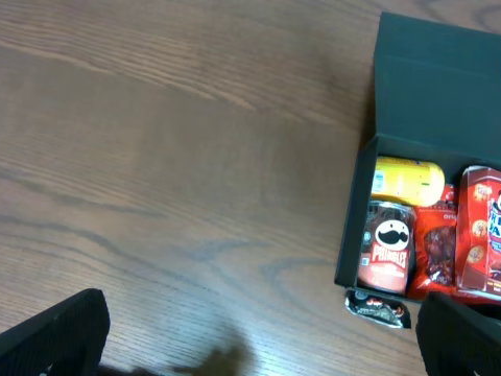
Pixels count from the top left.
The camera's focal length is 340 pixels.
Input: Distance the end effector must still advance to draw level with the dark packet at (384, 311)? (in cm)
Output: 23.9 centimetres
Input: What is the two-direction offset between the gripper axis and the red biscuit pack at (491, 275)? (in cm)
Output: right 24.9 centimetres; down 17.1 centimetres
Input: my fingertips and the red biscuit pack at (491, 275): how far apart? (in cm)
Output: 36.9 centimetres
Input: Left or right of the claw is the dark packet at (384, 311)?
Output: right
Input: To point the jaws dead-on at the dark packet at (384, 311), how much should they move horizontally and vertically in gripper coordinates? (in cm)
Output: right 15.6 centimetres; down 25.1 centimetres
